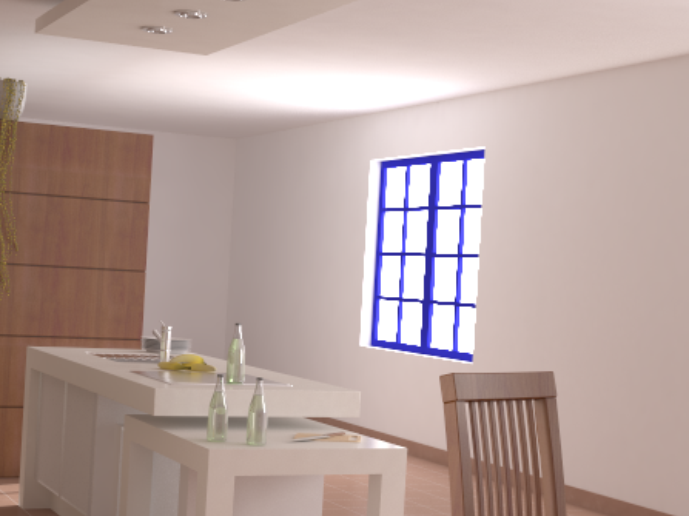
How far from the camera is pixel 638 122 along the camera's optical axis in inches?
295

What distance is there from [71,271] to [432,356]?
2.85 meters

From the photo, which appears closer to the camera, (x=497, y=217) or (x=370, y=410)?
(x=497, y=217)

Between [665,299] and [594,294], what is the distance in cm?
64

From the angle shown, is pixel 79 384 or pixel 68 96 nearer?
pixel 79 384

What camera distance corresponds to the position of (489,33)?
22.5ft

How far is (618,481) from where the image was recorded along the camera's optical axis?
7457 mm

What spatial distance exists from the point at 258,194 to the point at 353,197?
6.80 ft

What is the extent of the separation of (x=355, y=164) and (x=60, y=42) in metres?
3.32

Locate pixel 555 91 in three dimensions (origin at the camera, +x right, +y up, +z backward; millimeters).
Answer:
(1277, 1004, -8256)

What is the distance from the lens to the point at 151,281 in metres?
12.9

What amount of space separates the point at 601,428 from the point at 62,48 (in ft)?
12.7

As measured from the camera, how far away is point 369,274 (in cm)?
1054

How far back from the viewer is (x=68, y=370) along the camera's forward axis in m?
6.07

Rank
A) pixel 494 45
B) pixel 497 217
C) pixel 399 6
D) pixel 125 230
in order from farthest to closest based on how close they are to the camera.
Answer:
1. pixel 497 217
2. pixel 125 230
3. pixel 494 45
4. pixel 399 6

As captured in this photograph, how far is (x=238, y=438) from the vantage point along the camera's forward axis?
4835 millimetres

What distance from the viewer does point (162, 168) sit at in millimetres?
12946

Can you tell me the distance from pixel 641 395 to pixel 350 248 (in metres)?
3.87

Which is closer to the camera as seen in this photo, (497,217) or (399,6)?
(399,6)

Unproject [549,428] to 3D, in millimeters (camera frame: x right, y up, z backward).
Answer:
(435, -363, -2883)

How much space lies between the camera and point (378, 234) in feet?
34.6

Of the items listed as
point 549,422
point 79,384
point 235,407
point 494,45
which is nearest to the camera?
point 549,422

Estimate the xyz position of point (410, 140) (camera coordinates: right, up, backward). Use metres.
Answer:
(0.48, 0.85, -9.94)
